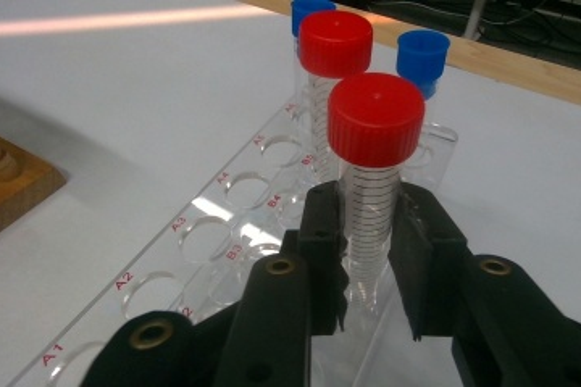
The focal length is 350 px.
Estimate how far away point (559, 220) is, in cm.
21.1
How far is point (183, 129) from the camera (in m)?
0.26
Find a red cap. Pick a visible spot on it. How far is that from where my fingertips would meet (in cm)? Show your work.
Where the fingertips would meet: at (359, 213), depth ~ 11.2 cm
Red cap: at (376, 105), depth ~ 6.0 cm
Forward = object depth - fingertip depth = 6.0 - 11.2 = -5.2 cm
Right of the fingertips ~ -0.1 cm
Down from the fingertips ~ -2.2 cm
Total distance = sqrt(forward**2 + right**2 + down**2) = sqrt((-5.2)**2 + (-0.1)**2 + (-2.2)**2) = 5.6 cm
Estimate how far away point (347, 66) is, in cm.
9.6
